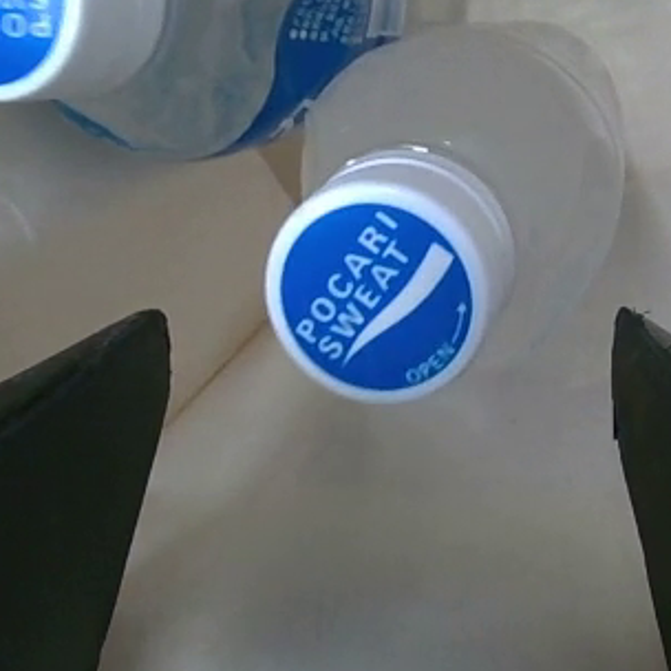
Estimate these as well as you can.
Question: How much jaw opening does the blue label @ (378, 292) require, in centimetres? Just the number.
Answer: 2.5

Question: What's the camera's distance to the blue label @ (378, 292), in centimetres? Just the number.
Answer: 10.9

